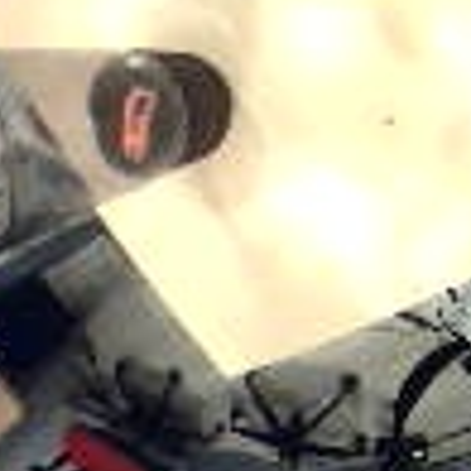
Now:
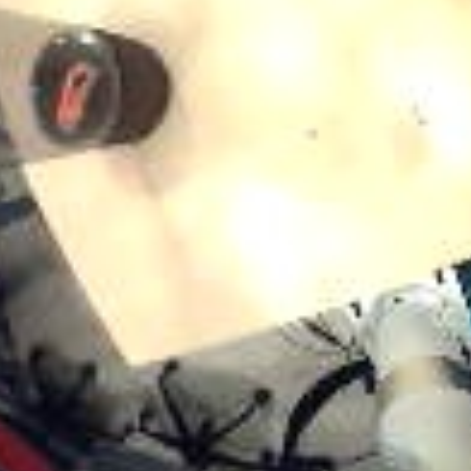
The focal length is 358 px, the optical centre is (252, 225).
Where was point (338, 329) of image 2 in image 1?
[429, 311]
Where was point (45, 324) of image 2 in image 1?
[126, 337]
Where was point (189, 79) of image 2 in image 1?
[249, 85]
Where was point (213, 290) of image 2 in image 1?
[304, 293]
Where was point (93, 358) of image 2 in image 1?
[178, 363]
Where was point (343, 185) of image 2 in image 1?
[426, 170]
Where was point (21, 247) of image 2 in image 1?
[94, 269]
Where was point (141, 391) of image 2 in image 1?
[229, 391]
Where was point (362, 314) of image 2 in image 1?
[459, 298]
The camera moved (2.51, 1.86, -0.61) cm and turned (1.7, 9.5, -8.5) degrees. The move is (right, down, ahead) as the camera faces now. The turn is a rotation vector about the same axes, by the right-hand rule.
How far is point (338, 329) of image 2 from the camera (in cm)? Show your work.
In image 1: (429, 311)
Lens distortion: too large to triangulate
Depth: about 123.0 cm
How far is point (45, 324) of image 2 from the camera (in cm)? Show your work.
In image 1: (126, 337)
Lens distortion: too large to triangulate
Depth: about 161.9 cm
